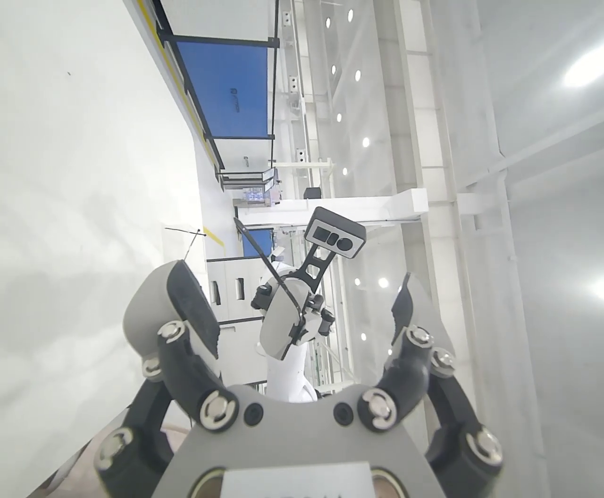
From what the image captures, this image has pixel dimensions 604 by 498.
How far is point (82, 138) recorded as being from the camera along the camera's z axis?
22.4 cm

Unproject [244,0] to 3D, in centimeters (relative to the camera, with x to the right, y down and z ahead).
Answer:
(-29.4, -148.8, 124.9)

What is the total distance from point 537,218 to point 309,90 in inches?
172.22

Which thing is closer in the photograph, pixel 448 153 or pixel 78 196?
pixel 78 196

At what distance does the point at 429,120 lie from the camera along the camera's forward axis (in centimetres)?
266.6

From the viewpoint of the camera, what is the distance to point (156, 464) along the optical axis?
0.201 feet

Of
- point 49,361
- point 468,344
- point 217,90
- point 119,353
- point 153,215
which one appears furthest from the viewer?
point 468,344

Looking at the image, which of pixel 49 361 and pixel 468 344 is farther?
pixel 468 344

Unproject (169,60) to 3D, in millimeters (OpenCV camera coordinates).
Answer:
(-941, -1446, 1595)

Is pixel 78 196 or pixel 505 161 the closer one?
pixel 78 196

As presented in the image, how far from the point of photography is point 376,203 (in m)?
2.90

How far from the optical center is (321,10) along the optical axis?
13.736 feet

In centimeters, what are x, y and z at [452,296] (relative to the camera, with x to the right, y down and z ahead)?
(190.7, 55.0, 251.3)

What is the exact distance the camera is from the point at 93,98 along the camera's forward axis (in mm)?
242

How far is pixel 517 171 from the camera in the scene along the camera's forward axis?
2.08 metres

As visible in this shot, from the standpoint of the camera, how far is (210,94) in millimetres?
1835

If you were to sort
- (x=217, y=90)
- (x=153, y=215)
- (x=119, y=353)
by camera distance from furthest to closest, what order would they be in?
1. (x=217, y=90)
2. (x=153, y=215)
3. (x=119, y=353)

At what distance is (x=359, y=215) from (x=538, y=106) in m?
1.85

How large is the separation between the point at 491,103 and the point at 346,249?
326.9cm

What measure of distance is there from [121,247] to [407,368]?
13.38 inches

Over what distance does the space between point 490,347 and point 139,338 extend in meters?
3.32

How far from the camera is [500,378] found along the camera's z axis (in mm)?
2223

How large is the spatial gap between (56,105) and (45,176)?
7.2 centimetres
